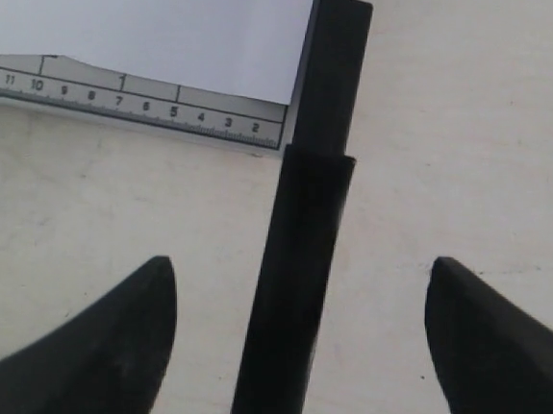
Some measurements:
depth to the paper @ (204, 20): 17.3cm
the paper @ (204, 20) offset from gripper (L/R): 3.5cm left
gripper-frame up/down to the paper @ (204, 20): 6.2cm up
